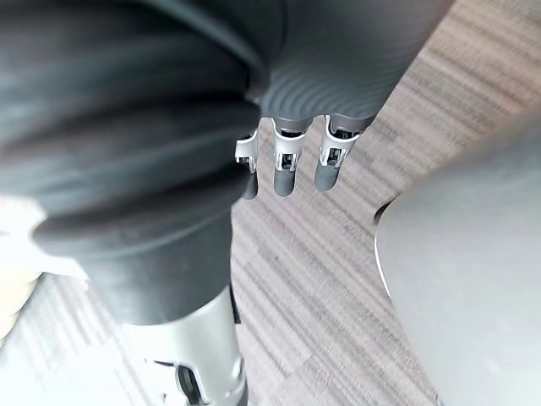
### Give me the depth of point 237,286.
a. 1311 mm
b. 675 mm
b

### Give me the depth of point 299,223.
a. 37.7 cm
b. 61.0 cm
b

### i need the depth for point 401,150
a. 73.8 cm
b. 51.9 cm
b

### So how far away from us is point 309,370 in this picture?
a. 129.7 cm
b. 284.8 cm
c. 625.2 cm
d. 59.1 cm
d

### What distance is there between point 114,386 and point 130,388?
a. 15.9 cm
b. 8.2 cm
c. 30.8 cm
b

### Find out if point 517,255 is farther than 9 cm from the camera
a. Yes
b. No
a

